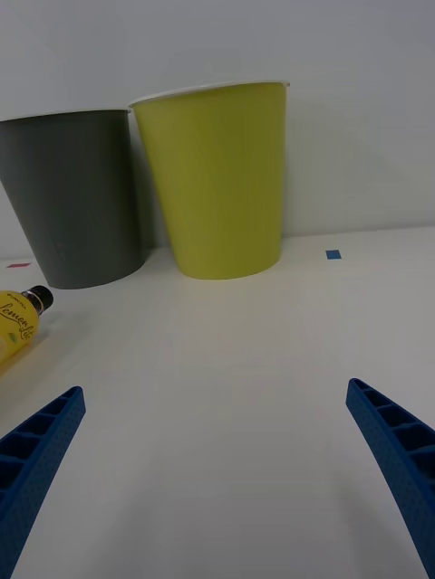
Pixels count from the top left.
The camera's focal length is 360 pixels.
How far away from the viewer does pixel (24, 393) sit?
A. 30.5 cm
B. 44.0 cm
A. 30.5 cm
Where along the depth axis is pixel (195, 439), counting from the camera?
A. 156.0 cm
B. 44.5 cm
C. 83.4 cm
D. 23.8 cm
D. 23.8 cm
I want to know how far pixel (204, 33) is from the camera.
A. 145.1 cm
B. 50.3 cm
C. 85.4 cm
B. 50.3 cm
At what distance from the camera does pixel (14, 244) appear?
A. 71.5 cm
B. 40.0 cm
A. 71.5 cm
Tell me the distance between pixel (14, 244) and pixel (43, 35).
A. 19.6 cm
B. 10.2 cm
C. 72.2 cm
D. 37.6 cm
D. 37.6 cm
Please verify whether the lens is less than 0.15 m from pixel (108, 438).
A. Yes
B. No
B. No
